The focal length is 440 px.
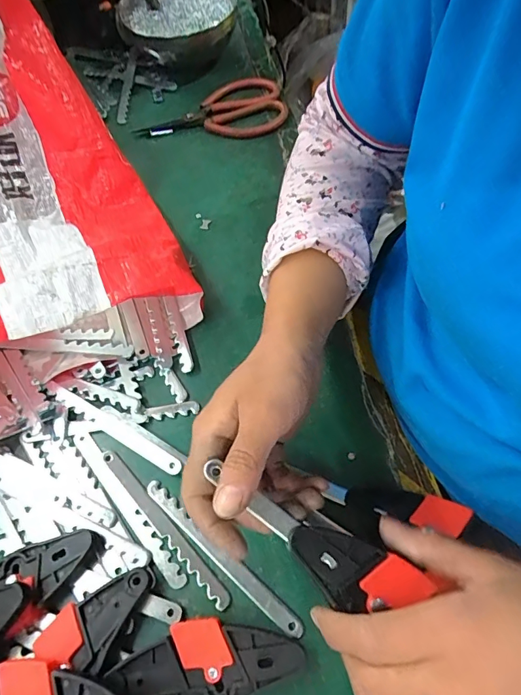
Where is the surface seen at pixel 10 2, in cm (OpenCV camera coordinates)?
(-19.9, -27.4, 34.9)

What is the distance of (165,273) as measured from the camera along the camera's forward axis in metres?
0.385

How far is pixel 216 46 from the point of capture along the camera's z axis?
1.833 feet

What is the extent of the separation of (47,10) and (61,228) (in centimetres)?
31.0

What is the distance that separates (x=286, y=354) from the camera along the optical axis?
27.4 cm

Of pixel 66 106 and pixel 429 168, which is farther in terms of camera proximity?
pixel 66 106

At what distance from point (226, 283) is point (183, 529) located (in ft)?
0.755

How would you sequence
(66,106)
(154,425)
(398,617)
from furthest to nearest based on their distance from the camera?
1. (66,106)
2. (154,425)
3. (398,617)

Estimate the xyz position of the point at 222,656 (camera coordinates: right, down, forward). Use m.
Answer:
(-0.024, 0.195, 0.277)

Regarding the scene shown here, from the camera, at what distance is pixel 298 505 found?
26.3 cm

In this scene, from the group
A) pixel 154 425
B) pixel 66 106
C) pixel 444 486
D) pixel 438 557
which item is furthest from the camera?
pixel 66 106

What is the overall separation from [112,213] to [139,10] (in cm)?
28.0

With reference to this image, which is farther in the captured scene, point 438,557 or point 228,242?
point 228,242

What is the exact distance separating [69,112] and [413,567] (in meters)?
0.465

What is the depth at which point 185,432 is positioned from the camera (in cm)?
36.2

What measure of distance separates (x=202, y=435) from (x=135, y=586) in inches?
4.88

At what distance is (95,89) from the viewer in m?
0.563

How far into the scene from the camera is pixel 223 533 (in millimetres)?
251

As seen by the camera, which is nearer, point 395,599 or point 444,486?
point 395,599

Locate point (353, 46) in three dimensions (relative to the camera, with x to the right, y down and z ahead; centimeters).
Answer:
(6.5, -20.8, 30.4)

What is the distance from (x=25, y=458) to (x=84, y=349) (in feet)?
0.333

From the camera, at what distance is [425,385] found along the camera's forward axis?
0.295 metres

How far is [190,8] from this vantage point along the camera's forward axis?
536 mm
